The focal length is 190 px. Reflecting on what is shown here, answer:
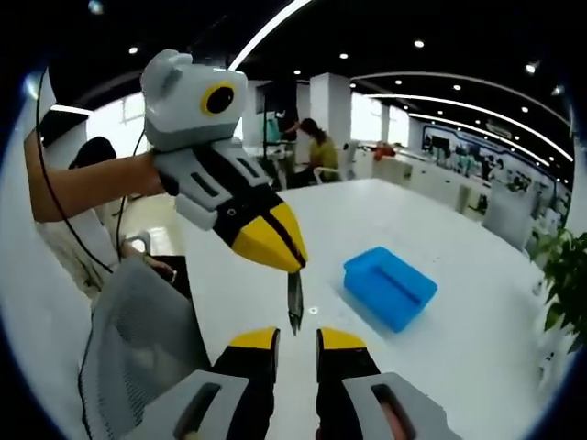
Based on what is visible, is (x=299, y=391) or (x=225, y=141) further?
(x=299, y=391)

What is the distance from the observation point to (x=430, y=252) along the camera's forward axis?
1.552 feet

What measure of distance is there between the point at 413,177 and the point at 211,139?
9.670 ft

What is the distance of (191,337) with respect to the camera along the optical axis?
0.265 meters

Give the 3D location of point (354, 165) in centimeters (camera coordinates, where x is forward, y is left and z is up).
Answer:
(326.1, -106.7, 126.8)

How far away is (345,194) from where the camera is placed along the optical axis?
0.860m

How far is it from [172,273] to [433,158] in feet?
19.751

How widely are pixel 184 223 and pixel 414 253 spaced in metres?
0.750

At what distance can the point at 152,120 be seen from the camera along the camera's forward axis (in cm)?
8.4

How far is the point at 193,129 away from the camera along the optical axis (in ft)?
0.349

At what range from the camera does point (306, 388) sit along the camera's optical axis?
204mm

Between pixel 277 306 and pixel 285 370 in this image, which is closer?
pixel 285 370

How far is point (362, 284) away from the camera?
324mm

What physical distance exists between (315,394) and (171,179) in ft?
0.951

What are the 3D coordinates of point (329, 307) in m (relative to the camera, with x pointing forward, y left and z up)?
(0.332, -0.062, -0.132)

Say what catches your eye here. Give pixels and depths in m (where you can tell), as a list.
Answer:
- container (390, 287): 0.365 m
- tweezers (293, 305)

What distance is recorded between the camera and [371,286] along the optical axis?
37.2cm

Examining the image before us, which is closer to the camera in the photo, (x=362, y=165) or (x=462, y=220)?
(x=462, y=220)
